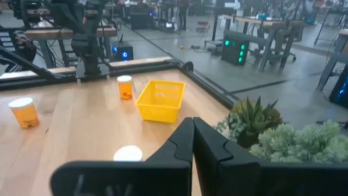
<question>Robot, how far forward along the approach axis is the basket seen at (160, 101) from your fingertips? I need it in cm. Roughly is fine.</question>
<answer>Approx. 42cm.</answer>
<question>Could you work out how far sideways the hand has to go to line up with the basket seen at (160, 101)? I need it in cm. Roughly is fine.</question>
<answer>That's 5cm left.</answer>
